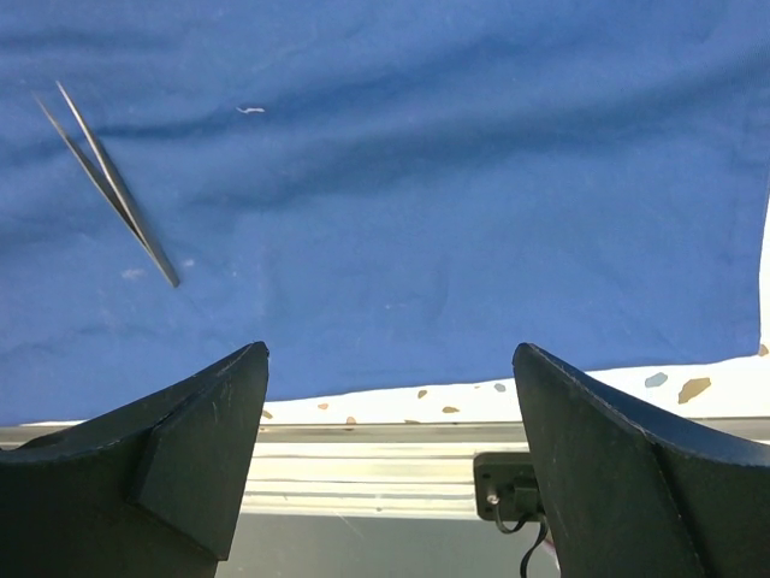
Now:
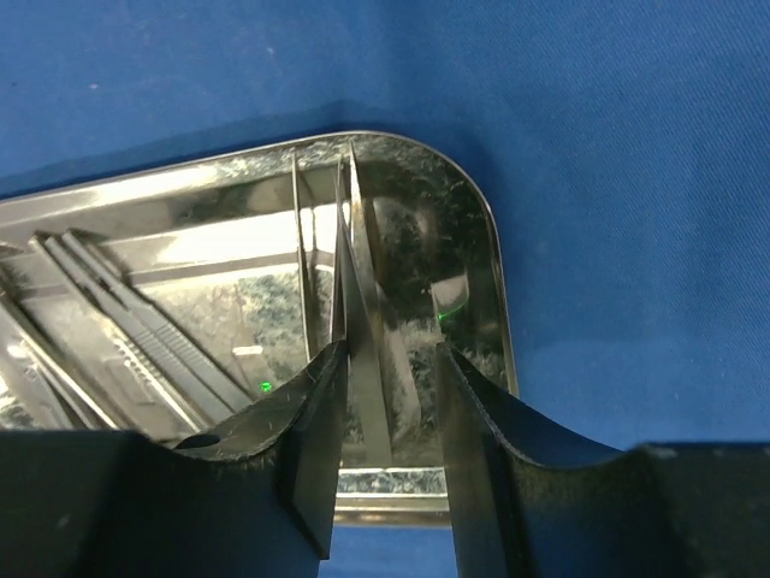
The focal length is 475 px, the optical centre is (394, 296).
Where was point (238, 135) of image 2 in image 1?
out of view
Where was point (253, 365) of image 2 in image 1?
out of view
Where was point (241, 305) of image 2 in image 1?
out of view
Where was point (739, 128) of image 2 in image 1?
out of view
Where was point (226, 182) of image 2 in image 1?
out of view
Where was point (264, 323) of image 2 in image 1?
out of view
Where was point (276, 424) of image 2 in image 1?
on the gripper
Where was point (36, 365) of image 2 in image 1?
out of view
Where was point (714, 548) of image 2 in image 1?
on the gripper
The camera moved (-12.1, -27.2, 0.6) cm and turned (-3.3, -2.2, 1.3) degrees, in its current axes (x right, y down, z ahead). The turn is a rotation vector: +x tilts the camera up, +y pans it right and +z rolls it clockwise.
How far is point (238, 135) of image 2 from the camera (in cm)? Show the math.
In image 1: out of view, so can't triangulate
Estimated depth ≈ 12.8 cm
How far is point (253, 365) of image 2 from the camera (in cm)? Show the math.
In image 1: out of view, so can't triangulate
Estimated depth ≈ 17.5 cm
